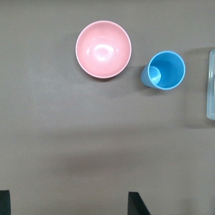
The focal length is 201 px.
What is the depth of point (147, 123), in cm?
55.4
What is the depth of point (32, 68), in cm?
54.0
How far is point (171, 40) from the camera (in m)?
0.531
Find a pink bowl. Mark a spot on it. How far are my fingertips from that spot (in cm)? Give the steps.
Where the fingertips would meet: pixel (71, 196), depth ≈ 16.4 cm
Pink bowl: pixel (103, 48), depth ≈ 51.9 cm
Forward = object depth - fingertip depth = 51.9 - 16.4 = 35.5 cm
Right of the fingertips ≈ 6.1 cm
Down from the fingertips ≈ -25.2 cm
Straight-line distance = √(forward² + right² + down²) = √(35.5² + 6.1² + (-25.2)²) = 44.0 cm
